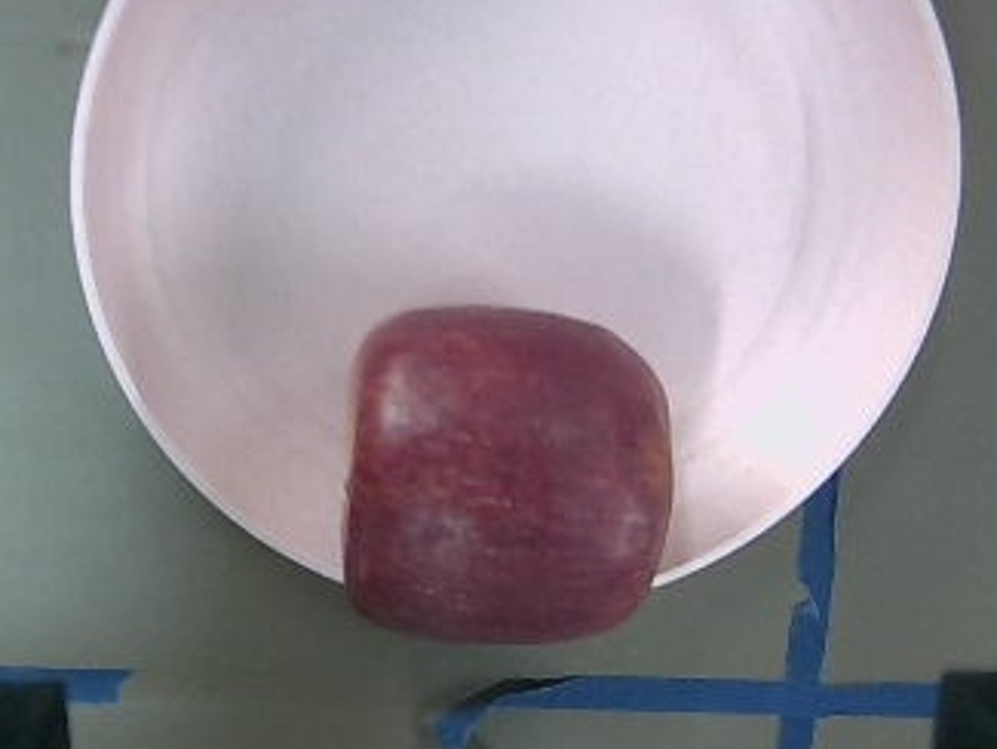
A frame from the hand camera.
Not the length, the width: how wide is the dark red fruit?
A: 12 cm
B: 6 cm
B
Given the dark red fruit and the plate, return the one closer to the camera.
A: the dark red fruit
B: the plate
A
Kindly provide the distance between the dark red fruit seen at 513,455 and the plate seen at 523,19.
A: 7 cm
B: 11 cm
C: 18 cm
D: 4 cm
B
